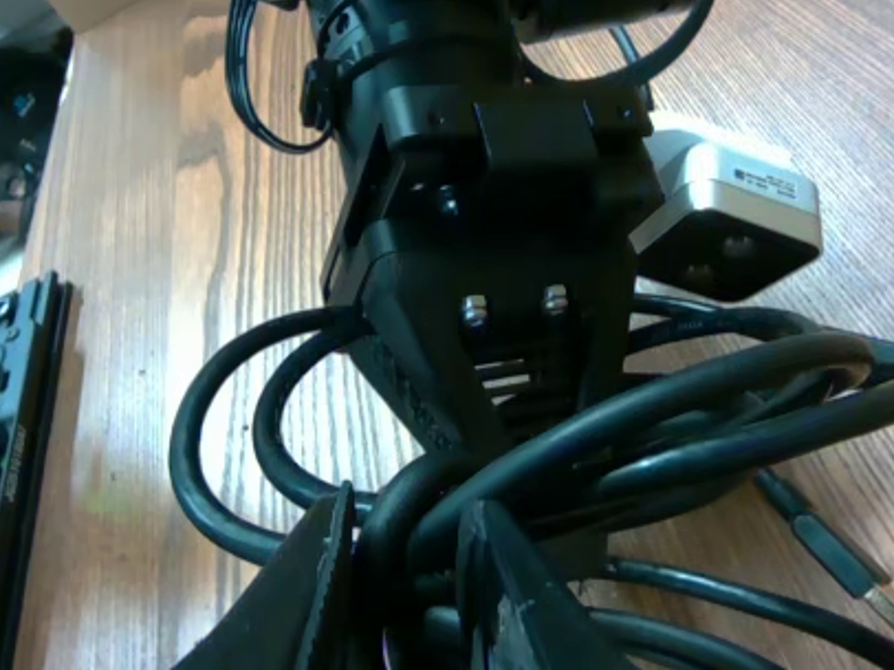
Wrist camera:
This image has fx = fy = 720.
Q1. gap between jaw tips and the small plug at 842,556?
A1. About 7.3in straight-line.

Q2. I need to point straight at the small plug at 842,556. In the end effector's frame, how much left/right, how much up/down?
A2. You'd move 5.1in to the right and 3.8in down.

